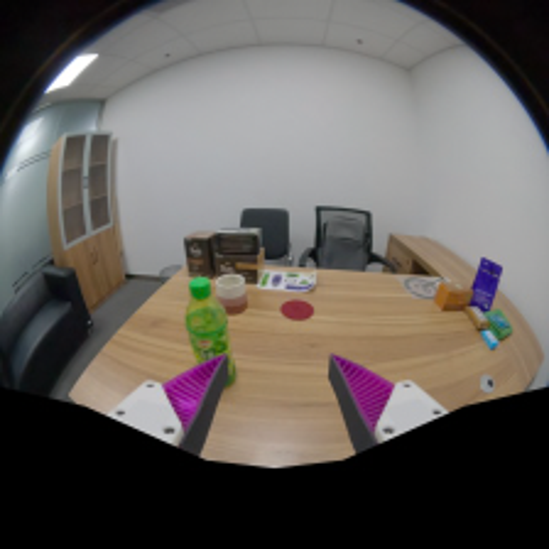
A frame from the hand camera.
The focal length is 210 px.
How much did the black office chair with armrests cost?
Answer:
The photo doesn't show what the chair cost, so I can't tell.
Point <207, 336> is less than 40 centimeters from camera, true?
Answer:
Yes
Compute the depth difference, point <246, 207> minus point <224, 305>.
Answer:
Roughly 127 centimeters
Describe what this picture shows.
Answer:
A gripper with two magenta-lined fingers reaches over a wooden table holding a green-capped bottle, a cup, a red disc and various boxes and packets, in an office with chairs, a cabinet and white walls.
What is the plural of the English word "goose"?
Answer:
Geese
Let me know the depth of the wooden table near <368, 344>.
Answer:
Roughly 44 centimeters
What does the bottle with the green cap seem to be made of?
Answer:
Clear plastic
